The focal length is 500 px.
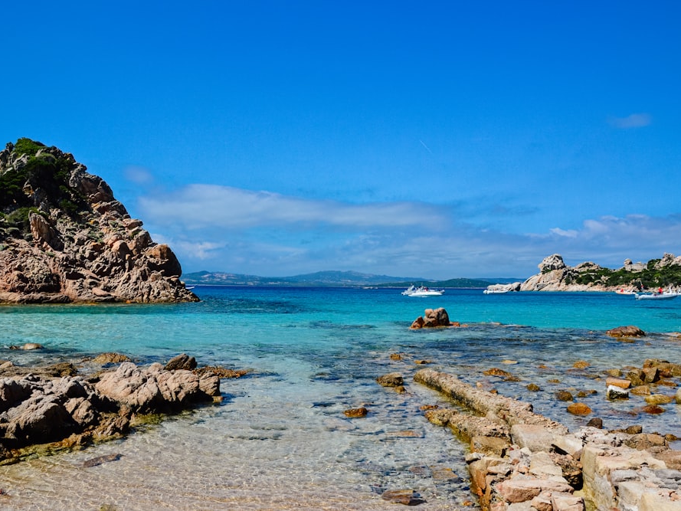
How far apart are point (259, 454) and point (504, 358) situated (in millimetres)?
15918

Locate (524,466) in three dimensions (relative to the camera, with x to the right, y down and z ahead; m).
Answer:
(2.92, 3.35, 8.00)

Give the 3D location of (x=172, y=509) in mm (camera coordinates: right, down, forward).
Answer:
(-2541, 3842, 7594)

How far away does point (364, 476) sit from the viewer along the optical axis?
896 cm

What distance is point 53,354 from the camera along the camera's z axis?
22.7m

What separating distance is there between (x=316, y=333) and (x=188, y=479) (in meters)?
25.9

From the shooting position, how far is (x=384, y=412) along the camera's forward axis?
13.2 meters

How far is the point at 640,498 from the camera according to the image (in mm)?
6426

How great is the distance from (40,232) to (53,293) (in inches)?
341

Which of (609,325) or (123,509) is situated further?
(609,325)

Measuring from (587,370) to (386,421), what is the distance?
11521 millimetres

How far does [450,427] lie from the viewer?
12.0 meters

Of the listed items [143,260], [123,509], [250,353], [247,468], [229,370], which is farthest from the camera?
[143,260]

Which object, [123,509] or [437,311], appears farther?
[437,311]

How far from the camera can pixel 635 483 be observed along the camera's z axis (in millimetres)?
6790

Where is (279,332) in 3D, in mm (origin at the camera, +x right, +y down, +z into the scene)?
(-4247, 5320, 34788)

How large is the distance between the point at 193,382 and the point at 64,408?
378 centimetres

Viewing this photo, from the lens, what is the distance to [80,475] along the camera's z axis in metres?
8.68

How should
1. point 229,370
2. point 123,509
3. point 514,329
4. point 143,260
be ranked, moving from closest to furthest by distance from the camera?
1. point 123,509
2. point 229,370
3. point 514,329
4. point 143,260

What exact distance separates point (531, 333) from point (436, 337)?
8.03 meters

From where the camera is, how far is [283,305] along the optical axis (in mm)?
73765

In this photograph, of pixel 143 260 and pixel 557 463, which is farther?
pixel 143 260

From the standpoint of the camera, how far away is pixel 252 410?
13384 mm
